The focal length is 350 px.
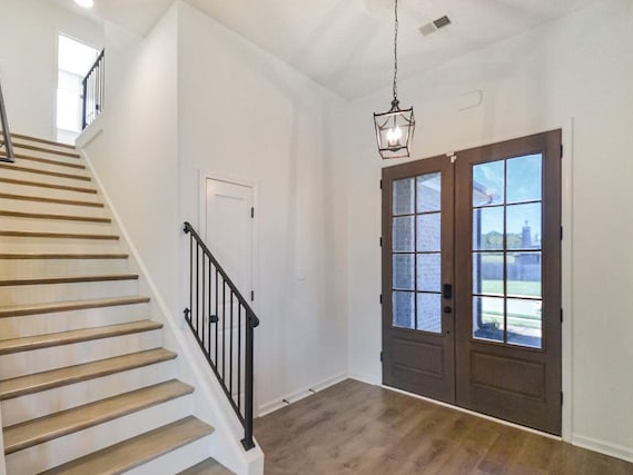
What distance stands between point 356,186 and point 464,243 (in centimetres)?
149

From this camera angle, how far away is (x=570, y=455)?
8.71ft

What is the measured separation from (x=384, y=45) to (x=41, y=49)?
218 inches

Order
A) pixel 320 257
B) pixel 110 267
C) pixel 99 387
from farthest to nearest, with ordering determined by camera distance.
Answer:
pixel 320 257
pixel 110 267
pixel 99 387

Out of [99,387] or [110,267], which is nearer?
[99,387]

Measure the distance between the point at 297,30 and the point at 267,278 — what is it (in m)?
2.33

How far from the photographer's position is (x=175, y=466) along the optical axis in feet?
6.92

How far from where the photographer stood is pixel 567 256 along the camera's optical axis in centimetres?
287

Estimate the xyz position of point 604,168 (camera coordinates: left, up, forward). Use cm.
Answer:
(-223, 54, 275)

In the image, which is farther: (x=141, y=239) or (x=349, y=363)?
(x=349, y=363)

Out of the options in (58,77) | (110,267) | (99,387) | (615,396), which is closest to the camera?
(99,387)

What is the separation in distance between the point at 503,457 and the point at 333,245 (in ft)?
8.23

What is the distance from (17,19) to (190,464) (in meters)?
6.74

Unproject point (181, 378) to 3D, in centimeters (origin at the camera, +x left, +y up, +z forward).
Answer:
(101, -106, 258)

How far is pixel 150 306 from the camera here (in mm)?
2979

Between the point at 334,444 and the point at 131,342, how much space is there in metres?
1.78

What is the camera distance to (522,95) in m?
3.15

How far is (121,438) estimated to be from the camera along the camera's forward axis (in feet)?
6.96

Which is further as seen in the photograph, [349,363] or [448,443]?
[349,363]

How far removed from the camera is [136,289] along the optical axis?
3.15m

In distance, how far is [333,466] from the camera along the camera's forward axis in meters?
2.47

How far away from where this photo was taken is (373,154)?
417 centimetres

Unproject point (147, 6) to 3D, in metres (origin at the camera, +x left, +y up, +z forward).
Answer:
(1.43, 1.95, 2.88)
